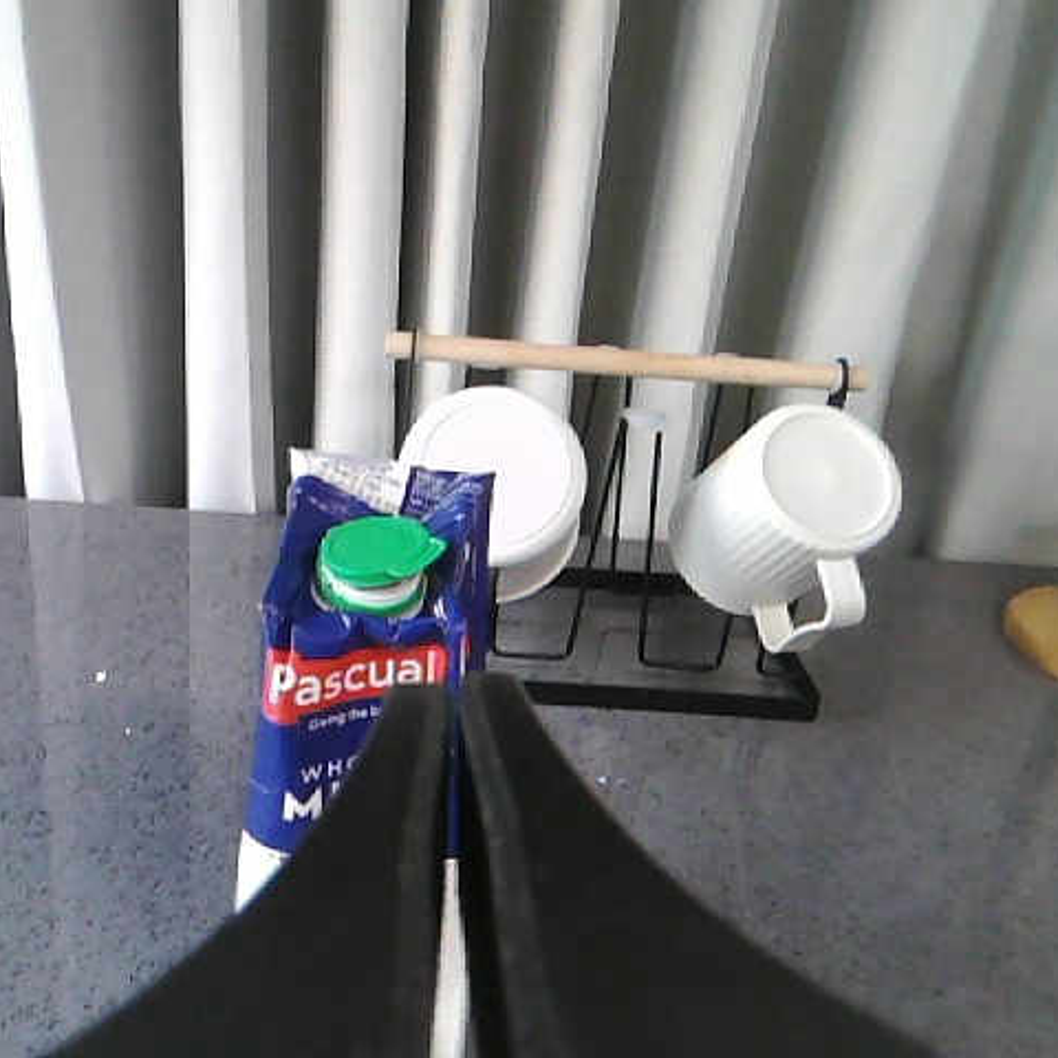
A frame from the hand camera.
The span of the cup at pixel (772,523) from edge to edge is 4.5 inches.
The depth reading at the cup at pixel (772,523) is 19.0 inches.
